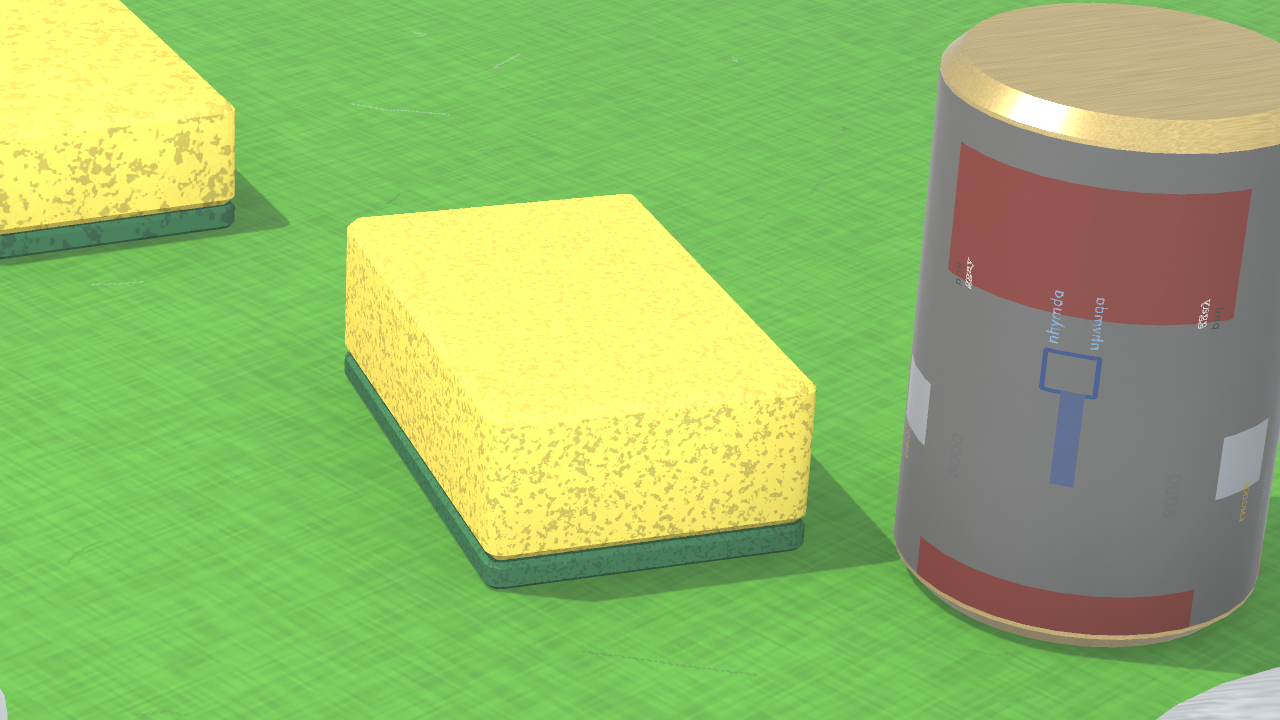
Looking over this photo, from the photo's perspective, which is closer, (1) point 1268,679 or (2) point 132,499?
(1) point 1268,679

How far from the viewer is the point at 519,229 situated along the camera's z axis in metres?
0.710

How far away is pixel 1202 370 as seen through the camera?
0.606 metres

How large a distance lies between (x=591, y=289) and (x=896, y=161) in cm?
20.4

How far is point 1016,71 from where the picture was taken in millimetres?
606

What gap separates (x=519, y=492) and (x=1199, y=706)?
0.139 meters

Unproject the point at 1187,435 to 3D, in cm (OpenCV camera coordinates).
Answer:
(10.3, 1.4, 61.1)

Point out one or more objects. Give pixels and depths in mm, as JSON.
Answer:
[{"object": "sponge", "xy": [575, 390], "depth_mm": 637}]

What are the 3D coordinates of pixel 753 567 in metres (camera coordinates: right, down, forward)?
(0.023, 0.042, 0.655)

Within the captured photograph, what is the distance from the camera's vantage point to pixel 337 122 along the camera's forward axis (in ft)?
2.854

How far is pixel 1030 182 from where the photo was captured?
59.5 cm

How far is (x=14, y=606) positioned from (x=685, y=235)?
0.796 ft

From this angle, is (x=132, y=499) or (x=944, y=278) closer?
(x=944, y=278)

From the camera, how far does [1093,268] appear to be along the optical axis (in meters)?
0.596

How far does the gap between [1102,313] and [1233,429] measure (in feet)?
0.128

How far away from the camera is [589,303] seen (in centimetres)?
67.6

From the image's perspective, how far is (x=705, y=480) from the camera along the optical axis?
25.42 inches
